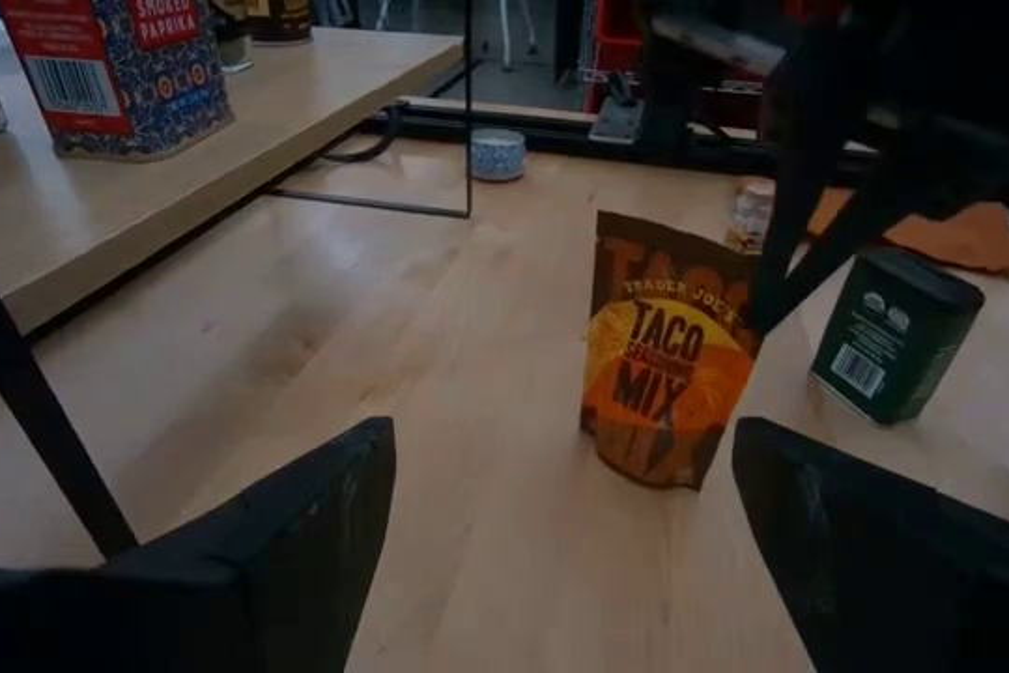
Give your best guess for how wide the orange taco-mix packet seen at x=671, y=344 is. Something like 7.2 cm.
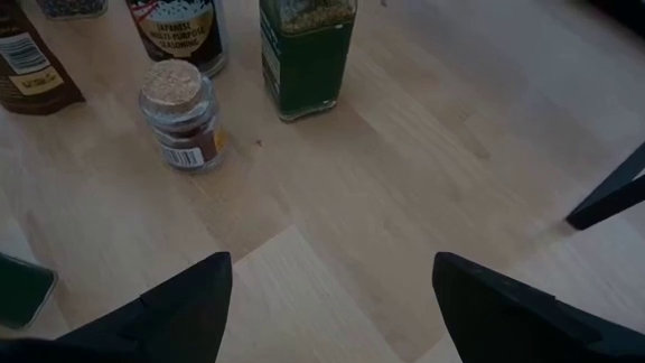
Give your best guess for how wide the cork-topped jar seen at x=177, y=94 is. Something like 3.7 cm.
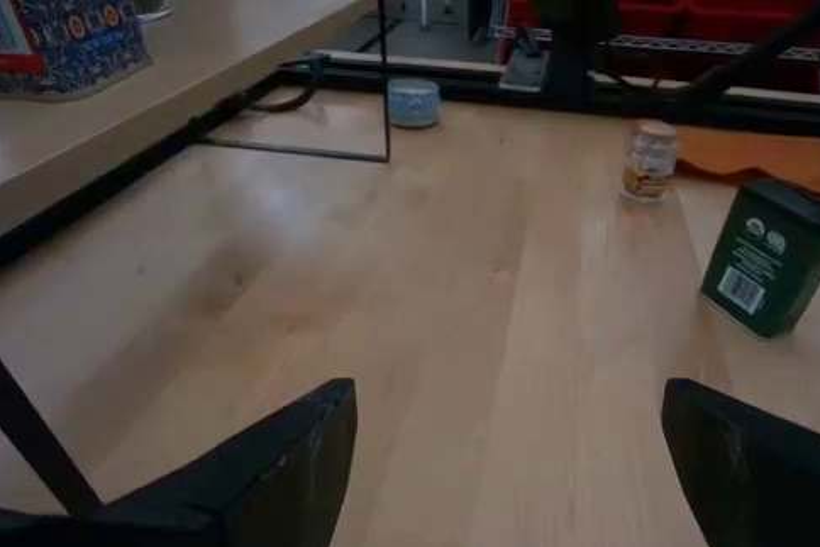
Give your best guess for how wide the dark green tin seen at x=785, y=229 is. Something like 6.2 cm.
